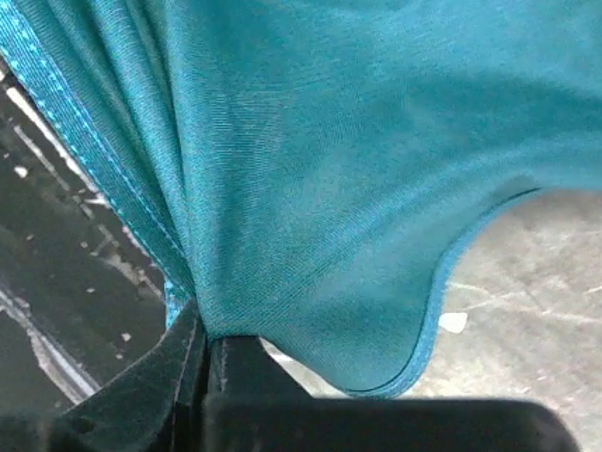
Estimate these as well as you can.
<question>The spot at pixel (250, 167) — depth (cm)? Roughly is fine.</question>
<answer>Around 16 cm.</answer>
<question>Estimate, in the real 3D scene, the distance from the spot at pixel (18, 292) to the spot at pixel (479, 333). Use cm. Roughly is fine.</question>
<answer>About 18 cm apart.</answer>
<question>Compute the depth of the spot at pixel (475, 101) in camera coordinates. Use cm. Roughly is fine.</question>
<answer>Its depth is about 20 cm.</answer>
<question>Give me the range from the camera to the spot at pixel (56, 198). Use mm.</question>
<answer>Roughly 225 mm.</answer>
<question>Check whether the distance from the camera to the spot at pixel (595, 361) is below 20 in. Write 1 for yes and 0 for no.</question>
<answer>1</answer>
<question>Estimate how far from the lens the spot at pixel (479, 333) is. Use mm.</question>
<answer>I'd say 244 mm.</answer>
